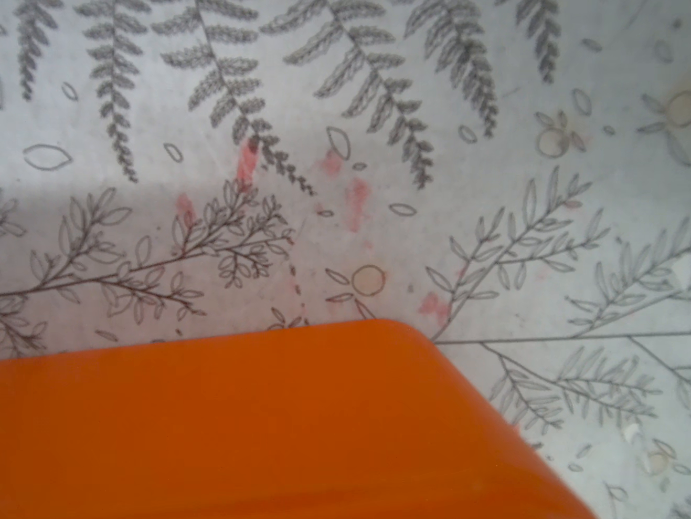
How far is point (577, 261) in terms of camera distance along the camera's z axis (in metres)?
0.105

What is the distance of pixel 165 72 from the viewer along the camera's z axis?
0.249 ft

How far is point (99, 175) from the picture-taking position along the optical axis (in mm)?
77

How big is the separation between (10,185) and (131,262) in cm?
3.2

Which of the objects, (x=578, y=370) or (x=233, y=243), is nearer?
(x=233, y=243)

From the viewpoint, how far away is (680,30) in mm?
98

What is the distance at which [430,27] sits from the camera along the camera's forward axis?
8.6cm

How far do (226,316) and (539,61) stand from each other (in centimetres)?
9.7

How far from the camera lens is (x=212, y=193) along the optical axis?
3.27 inches

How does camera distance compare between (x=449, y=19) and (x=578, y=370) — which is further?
(x=578, y=370)

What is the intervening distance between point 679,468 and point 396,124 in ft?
0.437

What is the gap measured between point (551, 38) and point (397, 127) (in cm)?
4.1

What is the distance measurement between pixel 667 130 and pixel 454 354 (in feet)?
0.249

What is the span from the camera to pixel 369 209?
9.1cm

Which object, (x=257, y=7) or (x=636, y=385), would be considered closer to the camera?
(x=257, y=7)

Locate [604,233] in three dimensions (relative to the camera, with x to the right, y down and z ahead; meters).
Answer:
(0.068, -0.006, 0.105)

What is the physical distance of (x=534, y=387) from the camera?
0.110 m

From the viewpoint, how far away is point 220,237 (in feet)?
0.280

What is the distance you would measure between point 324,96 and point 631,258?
3.64 inches

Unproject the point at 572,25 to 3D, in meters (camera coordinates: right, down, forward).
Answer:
(0.053, -0.052, 0.093)

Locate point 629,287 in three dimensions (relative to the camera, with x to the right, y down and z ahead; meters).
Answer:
(0.077, 0.007, 0.110)
